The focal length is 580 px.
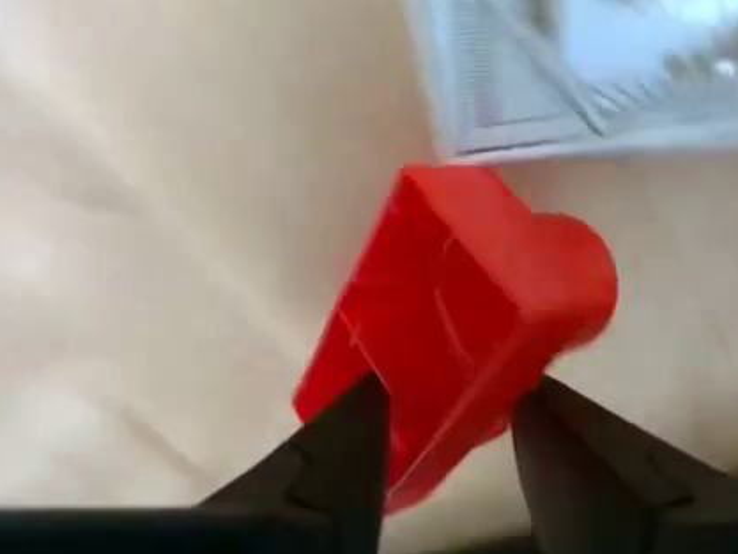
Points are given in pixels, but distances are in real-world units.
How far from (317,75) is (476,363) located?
6.3 cm

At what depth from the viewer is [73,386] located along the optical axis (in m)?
0.175

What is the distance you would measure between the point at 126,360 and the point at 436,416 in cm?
10.8

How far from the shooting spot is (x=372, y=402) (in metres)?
0.088

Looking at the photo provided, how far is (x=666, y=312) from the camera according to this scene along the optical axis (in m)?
0.127

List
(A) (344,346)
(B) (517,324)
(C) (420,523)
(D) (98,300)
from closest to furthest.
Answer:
(B) (517,324), (A) (344,346), (D) (98,300), (C) (420,523)

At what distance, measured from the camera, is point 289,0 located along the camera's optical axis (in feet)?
0.339

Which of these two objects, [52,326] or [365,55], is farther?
[52,326]

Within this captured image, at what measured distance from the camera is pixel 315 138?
4.61 inches

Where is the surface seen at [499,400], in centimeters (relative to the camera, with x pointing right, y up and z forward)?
(2.1, -2.0, 9.0)

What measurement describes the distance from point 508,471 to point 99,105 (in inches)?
5.53

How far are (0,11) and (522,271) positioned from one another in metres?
0.110

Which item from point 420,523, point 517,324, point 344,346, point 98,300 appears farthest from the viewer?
point 420,523

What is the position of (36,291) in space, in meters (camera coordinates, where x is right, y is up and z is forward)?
(-0.088, -0.004, 0.154)

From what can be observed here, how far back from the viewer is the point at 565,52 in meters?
0.083

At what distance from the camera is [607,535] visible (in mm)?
65

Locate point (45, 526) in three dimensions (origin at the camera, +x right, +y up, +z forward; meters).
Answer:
(-0.020, -0.015, 0.035)

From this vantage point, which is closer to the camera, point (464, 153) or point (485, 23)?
point (485, 23)

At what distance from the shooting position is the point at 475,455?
163mm

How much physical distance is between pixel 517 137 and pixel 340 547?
2.61 inches

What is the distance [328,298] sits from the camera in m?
0.140

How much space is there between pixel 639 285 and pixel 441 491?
0.090 metres

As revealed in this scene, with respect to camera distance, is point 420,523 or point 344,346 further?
point 420,523
